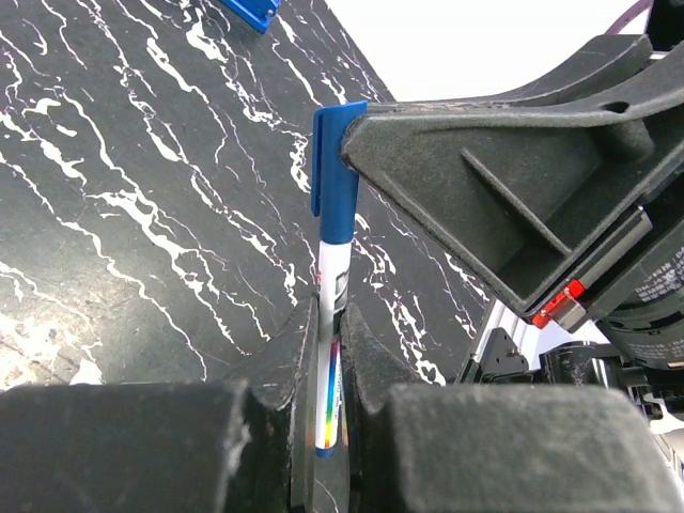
- Compare point x=198, y=183 with point x=423, y=245: which one is closer to the camera?
- Point x=198, y=183 is nearer the lens.
- Tell me how far into the scene point x=384, y=179 sits, measured from the camera. Measure in cm.
- The depth is 11.6 centimetres.
- What's the camera depth reading for point x=93, y=332 (cm)?
- It's roughly 24.3 centimetres from the lens.
- how far is point x=384, y=179 from point x=423, y=245 in real life
Measure in cm.
- It's about 37.9 centimetres.
